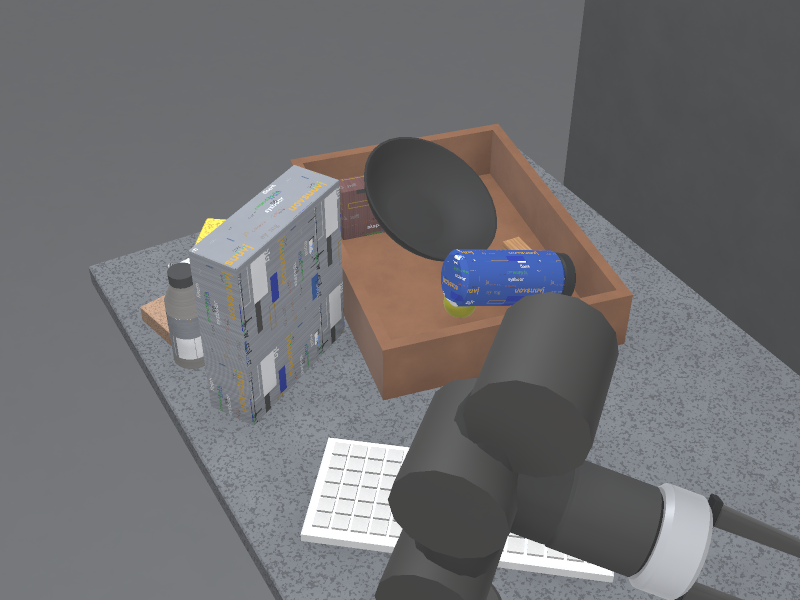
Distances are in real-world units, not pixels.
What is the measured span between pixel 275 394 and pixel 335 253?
0.170m

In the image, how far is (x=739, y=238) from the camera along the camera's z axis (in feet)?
4.856

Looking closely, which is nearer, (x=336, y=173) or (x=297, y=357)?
(x=297, y=357)

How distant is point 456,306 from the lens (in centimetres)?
130.8

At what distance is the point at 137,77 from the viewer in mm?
3280

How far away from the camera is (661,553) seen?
0.763 meters

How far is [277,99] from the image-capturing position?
3.182 metres

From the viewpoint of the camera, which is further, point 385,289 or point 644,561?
point 385,289

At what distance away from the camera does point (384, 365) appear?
1195 mm

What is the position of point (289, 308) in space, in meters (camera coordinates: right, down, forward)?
(-0.118, 0.009, 1.179)

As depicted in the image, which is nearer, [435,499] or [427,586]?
[435,499]

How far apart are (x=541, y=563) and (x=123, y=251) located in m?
1.802

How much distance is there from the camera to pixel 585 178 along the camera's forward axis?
1.750 metres

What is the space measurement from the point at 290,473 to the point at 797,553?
0.534 m

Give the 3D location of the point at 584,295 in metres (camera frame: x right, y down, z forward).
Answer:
(0.226, -0.006, 1.351)

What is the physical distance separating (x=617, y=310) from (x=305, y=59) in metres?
2.302

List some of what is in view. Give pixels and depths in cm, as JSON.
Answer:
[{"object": "jar", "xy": [504, 276], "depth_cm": 126.3}, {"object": "bottle", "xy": [183, 318], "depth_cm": 121.8}]

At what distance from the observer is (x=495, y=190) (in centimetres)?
154.7
